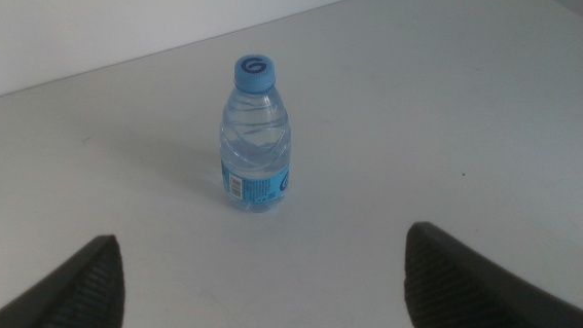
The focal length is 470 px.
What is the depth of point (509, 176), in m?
0.492
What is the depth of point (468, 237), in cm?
44.4
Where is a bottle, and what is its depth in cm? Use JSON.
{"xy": [255, 129], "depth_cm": 38.3}
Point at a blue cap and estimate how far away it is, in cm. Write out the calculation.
Pixel: (255, 66)
Opposite edges: (234, 74), (274, 74)
Size in the image = 274 - 234 = 40 px
True size ≈ 3.0 cm
Distance from the camera = focal length * true size / size in the image = 470 * 3.0 / 40 = 35.2 cm
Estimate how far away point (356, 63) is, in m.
0.623
